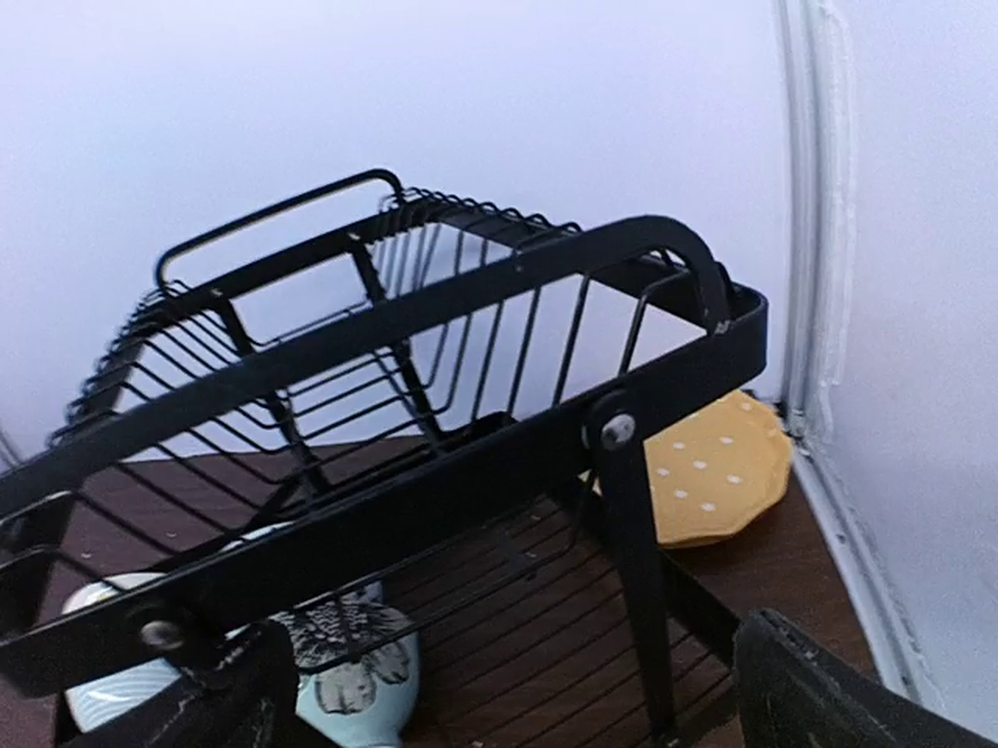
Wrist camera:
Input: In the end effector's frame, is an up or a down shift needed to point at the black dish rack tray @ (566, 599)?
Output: down
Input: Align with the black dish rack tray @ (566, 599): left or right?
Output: right
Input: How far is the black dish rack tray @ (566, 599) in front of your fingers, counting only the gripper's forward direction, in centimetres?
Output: 17.9 cm
